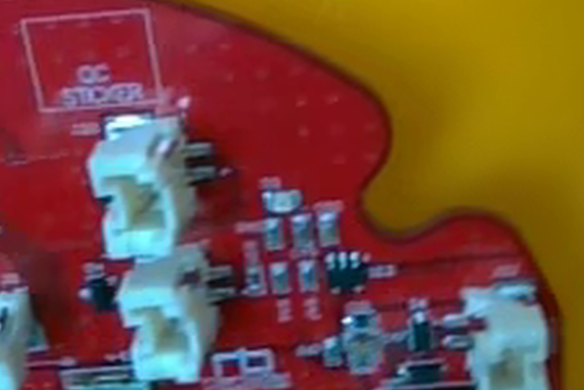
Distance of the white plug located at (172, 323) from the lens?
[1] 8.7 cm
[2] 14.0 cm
[1] 8.7 cm
